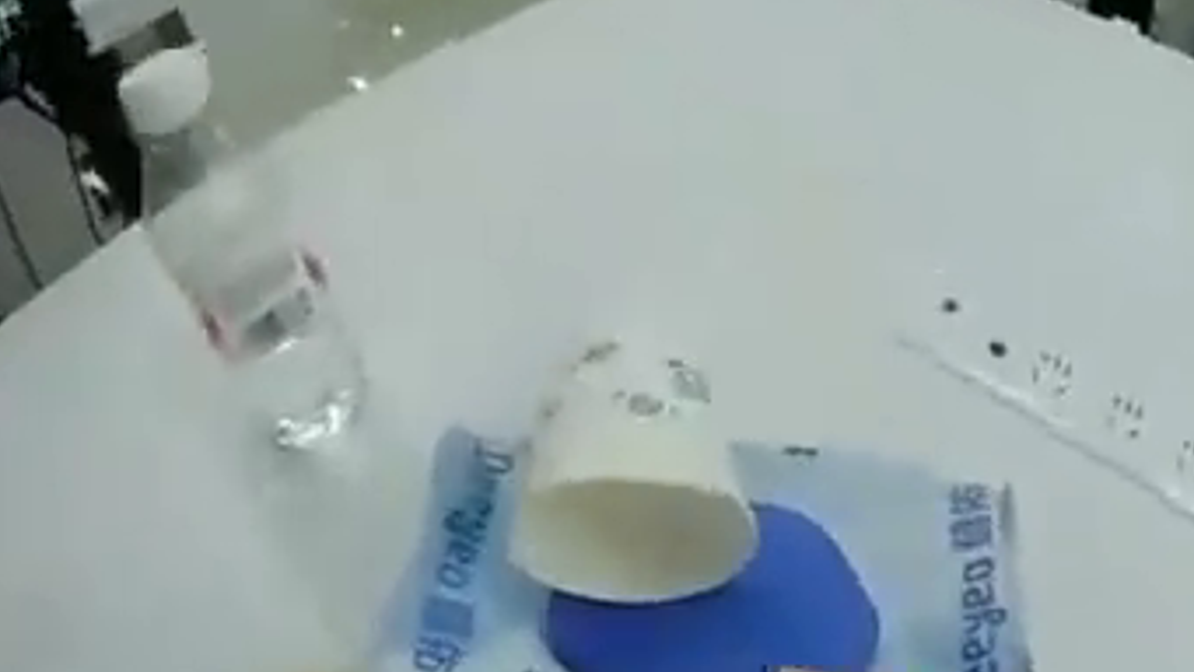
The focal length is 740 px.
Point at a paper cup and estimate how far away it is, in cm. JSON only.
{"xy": [632, 509], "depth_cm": 19.8}
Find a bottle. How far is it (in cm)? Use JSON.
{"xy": [229, 246], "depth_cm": 23.8}
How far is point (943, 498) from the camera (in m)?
0.239
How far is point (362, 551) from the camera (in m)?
0.278
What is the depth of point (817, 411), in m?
0.293
